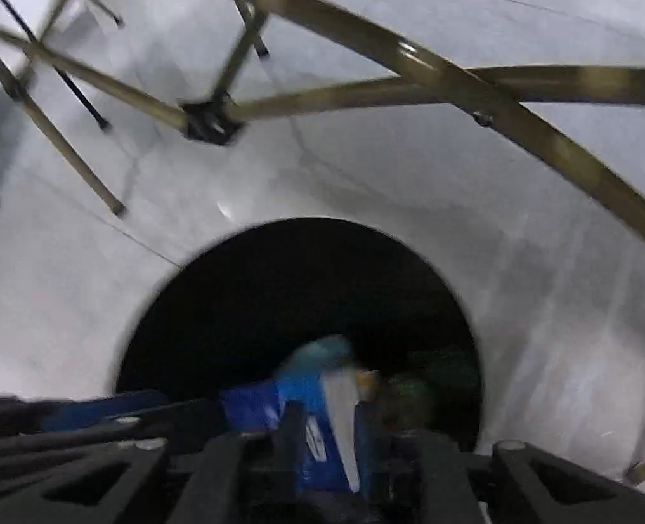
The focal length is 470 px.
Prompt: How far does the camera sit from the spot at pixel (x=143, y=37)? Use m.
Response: Somewhere near 1.139 m.

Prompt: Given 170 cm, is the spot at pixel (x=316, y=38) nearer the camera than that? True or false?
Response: true

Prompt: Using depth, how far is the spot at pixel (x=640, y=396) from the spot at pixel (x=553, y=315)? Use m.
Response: Best guess: 0.142 m.

